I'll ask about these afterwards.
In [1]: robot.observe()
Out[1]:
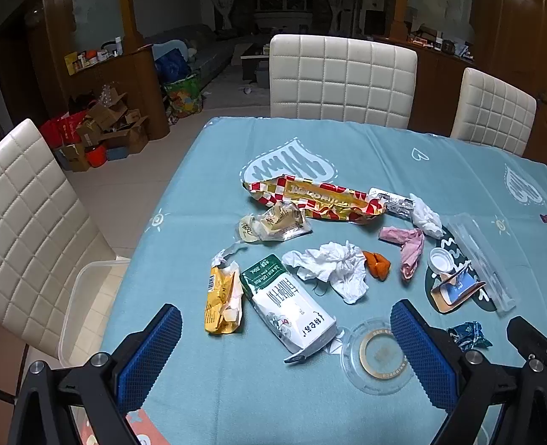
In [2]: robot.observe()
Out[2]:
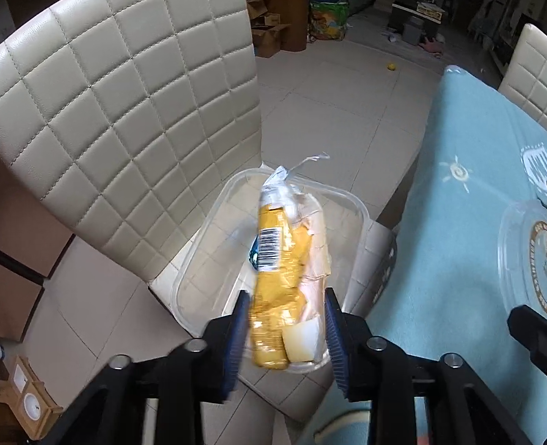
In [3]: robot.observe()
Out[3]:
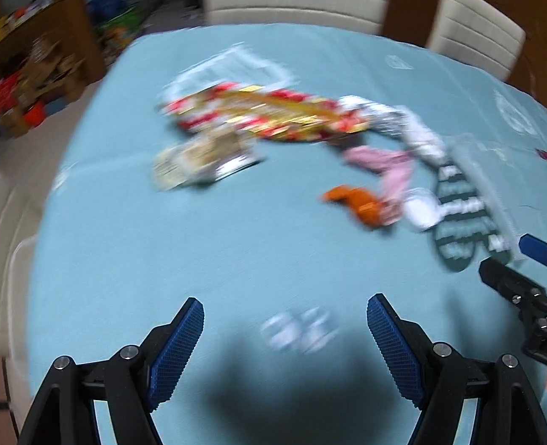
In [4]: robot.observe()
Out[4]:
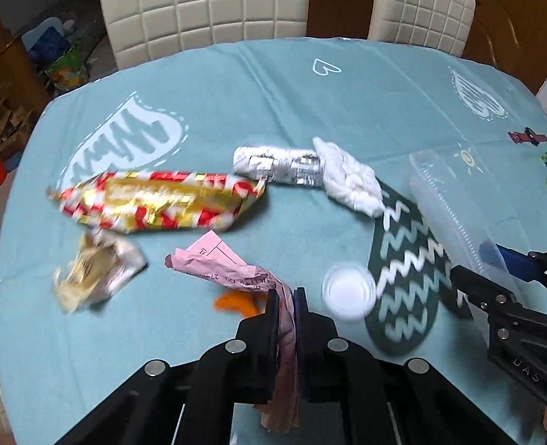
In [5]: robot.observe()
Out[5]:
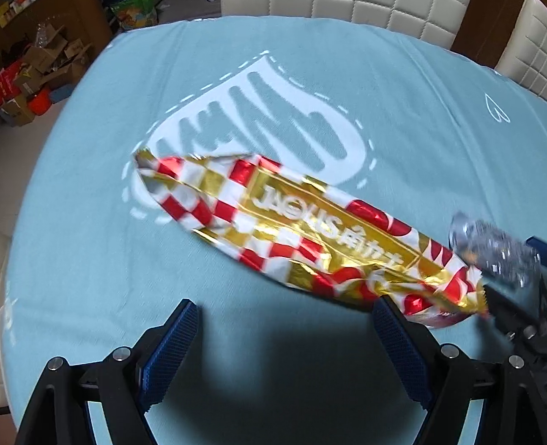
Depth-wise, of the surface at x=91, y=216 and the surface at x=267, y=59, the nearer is the surface at x=91, y=216.
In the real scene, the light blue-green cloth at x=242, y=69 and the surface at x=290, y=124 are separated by 8 cm, point to point.
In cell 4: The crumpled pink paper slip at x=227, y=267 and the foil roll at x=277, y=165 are 10 cm apart.
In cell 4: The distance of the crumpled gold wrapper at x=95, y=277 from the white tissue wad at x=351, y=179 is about 21 cm.
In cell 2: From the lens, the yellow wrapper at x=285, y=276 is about 11 cm away.
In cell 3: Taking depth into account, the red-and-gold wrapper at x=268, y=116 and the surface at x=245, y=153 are 5 cm apart.
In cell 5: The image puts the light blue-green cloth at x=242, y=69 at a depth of 19 cm.
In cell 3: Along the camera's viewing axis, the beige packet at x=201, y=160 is 20 cm out.
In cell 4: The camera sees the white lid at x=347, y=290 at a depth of 18 cm.
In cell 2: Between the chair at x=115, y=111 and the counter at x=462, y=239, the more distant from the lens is the chair.
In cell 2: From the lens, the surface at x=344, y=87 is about 155 cm away.
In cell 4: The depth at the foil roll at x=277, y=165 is 20 cm.
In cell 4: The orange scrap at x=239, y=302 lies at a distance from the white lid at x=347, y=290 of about 8 cm.
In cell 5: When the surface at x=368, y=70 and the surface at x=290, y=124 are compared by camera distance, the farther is the surface at x=368, y=70.
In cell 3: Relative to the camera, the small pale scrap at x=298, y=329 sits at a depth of 17 cm.
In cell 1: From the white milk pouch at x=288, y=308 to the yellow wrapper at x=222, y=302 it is 7 cm.
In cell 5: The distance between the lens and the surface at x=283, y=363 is 12 cm.
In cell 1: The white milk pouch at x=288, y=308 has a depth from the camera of 24 cm.
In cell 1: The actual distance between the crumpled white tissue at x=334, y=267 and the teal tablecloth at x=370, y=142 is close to 36 cm.
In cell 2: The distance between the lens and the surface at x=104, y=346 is 82 cm.
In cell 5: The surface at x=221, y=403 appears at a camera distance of 11 cm.
